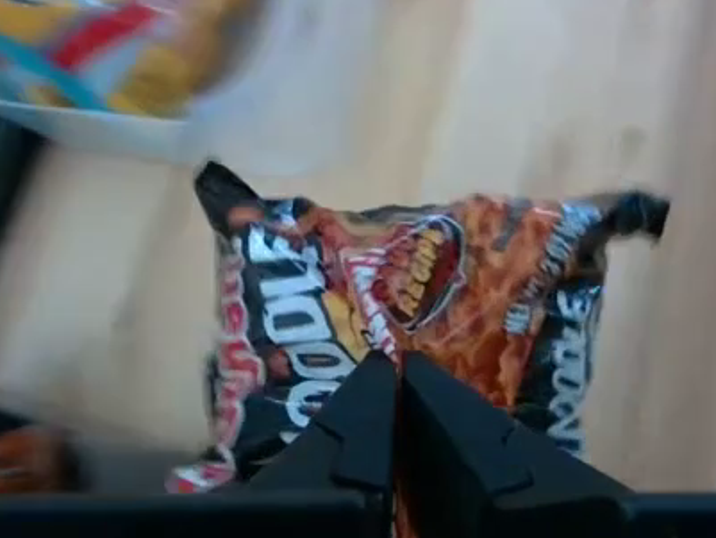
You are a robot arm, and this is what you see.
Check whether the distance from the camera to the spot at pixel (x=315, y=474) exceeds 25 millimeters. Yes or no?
yes

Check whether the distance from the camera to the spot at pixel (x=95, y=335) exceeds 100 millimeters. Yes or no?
yes

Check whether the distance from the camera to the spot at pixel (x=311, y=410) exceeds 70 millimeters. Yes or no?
yes

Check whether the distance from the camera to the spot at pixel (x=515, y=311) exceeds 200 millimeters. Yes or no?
no

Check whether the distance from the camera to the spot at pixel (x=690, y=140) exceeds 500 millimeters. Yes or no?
no

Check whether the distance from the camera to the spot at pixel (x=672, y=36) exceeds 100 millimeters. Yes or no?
yes

